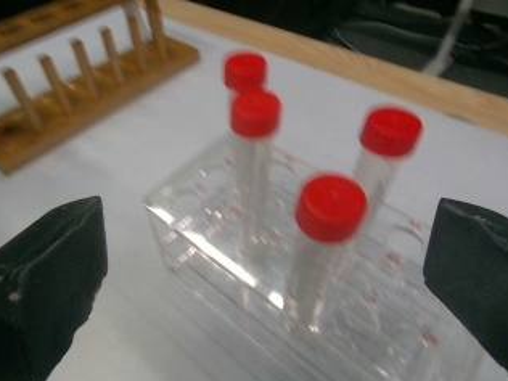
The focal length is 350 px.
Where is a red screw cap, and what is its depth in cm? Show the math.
Pixel: (333, 201)
Endpoints: (315, 238), (345, 177)
Size in pixels = √((345 - 315)² + (238 - 177)²) = 68 px
True size ≈ 2.1 cm
Distance = focal length × true size / size in pixels = 350 × 2.1 / 68 = 10.8 cm
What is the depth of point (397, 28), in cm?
173.2
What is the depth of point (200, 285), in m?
0.23
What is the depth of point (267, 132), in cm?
13.8
